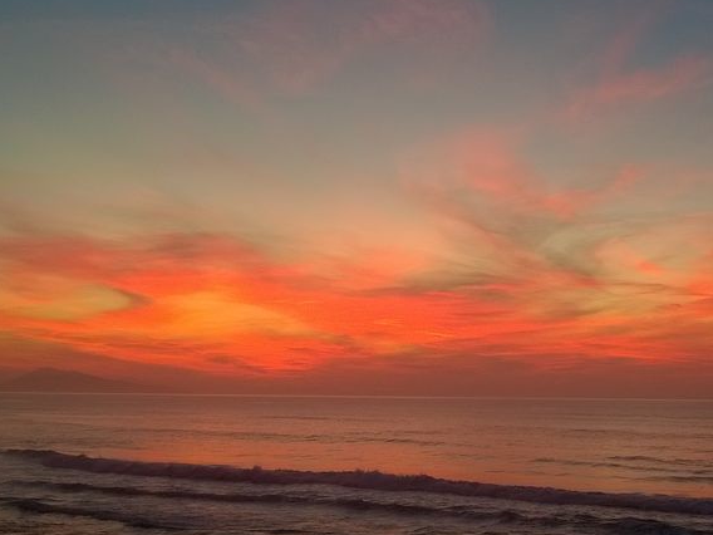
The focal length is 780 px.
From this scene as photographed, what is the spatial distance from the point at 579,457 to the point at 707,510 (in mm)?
21515

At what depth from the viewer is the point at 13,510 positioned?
2699 cm

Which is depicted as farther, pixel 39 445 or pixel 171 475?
pixel 39 445

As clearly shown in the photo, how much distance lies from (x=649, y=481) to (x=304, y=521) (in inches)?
702

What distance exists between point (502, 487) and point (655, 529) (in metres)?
9.33

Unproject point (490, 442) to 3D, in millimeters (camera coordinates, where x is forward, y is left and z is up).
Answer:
(61031, -10844, -14155)

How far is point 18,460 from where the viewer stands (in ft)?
149

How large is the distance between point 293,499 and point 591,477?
1496 centimetres

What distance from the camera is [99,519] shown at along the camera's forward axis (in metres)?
25.2

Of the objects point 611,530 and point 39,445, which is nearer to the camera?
point 611,530

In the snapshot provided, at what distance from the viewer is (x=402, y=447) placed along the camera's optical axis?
56.1 meters

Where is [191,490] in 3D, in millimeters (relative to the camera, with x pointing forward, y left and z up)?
(32861, 6462, -9136)

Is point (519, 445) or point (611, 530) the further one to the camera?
point (519, 445)

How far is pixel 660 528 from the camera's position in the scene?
72.3 feet

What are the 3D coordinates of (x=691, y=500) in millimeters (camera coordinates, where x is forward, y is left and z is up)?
(26969, -12299, -8644)

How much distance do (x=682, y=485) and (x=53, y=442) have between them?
4543 centimetres

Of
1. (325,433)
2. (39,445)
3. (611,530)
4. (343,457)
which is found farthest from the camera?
(325,433)

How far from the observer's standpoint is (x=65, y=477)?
37.4 meters

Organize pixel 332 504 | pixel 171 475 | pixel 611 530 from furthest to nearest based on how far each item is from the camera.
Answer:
1. pixel 171 475
2. pixel 332 504
3. pixel 611 530

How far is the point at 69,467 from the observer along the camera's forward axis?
138 ft

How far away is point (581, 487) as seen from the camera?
32.2 metres

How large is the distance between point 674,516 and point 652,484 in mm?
9309

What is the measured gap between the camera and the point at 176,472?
127 feet
